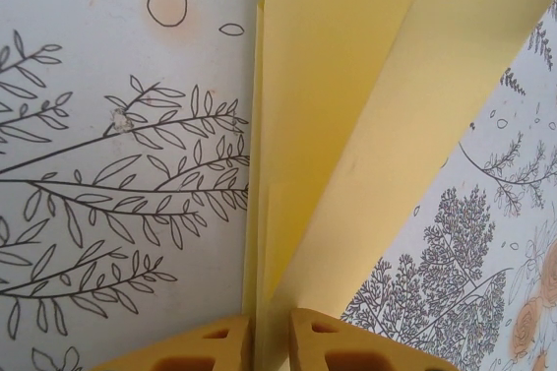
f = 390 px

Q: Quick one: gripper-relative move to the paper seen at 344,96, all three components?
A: Right by 19mm / up by 49mm / forward by 32mm.
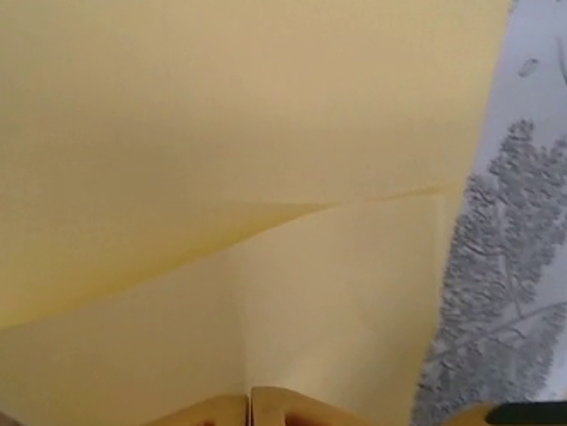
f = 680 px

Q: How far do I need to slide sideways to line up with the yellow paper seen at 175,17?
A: Left by 9mm.
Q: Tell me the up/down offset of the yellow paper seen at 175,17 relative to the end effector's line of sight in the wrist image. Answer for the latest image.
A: Up by 54mm.
